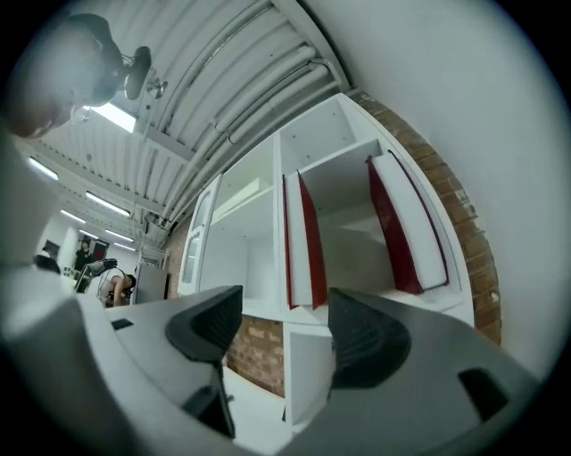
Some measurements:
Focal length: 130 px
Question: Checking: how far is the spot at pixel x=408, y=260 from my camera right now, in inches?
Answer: 5.5 inches

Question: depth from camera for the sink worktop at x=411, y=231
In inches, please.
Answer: Not in the image

